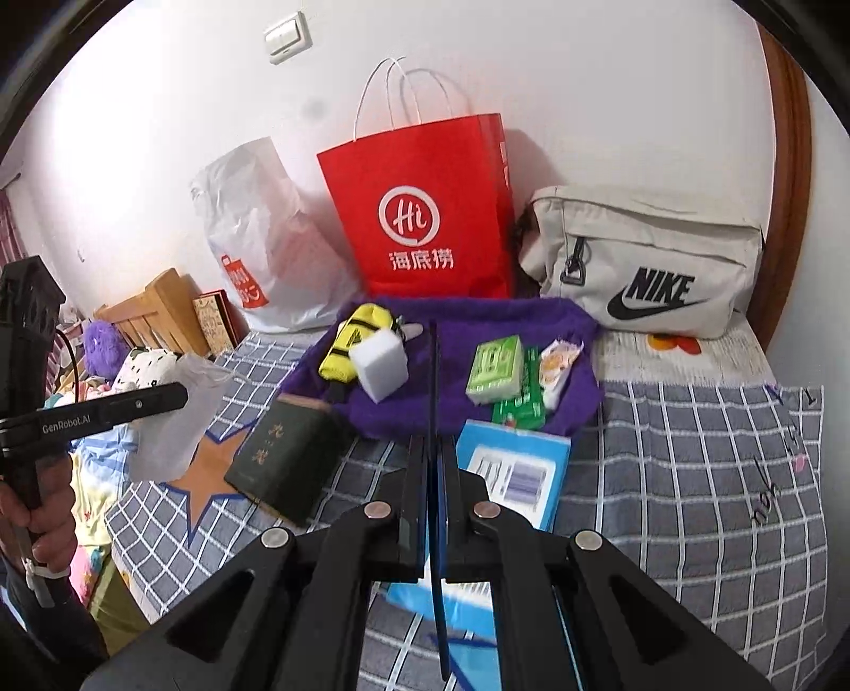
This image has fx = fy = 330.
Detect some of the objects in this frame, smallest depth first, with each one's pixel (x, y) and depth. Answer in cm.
- blue and white package: [524, 472], 22.1 cm
- dark green box: [284, 465], 26.5 cm
- beige Nike bag: [641, 261], 31.6 cm
- white sponge cube: [380, 361], 32.6 cm
- green tissue pack: [497, 369], 32.7 cm
- red paper bag: [426, 210], 38.1 cm
- white plastic bag: [282, 274], 43.1 cm
- purple towel: [462, 324], 44.9 cm

